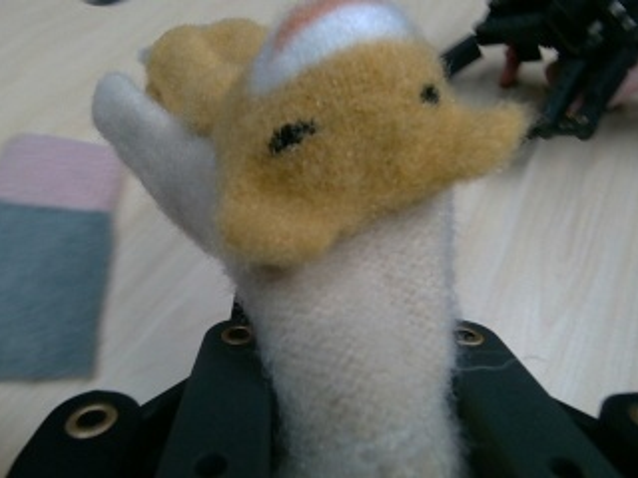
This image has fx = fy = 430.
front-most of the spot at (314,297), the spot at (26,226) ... spot at (314,297)
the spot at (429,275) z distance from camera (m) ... 0.069
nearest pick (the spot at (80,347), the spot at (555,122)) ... spot at (80,347)
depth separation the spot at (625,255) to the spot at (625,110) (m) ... 0.082
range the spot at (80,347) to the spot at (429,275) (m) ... 0.216
